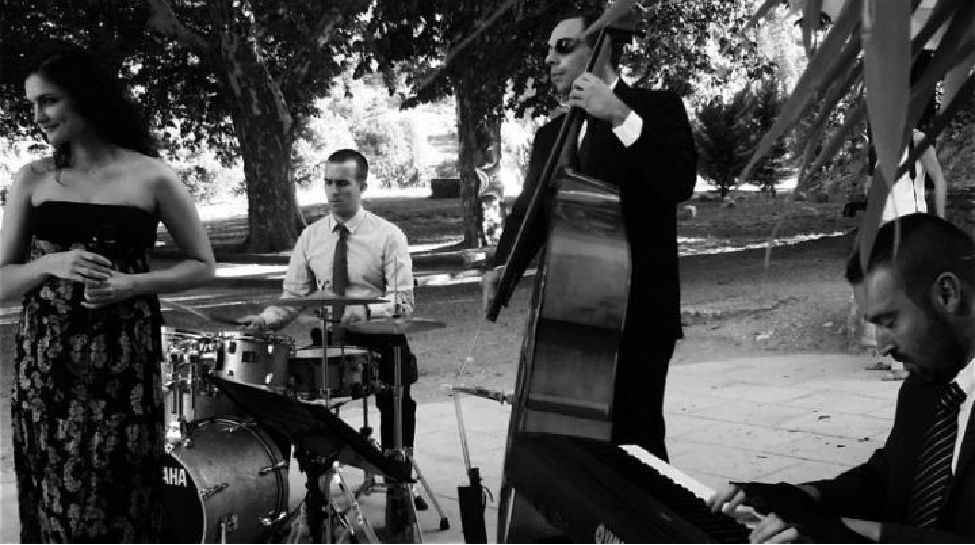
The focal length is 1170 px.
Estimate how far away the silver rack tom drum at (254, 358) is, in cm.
466.4
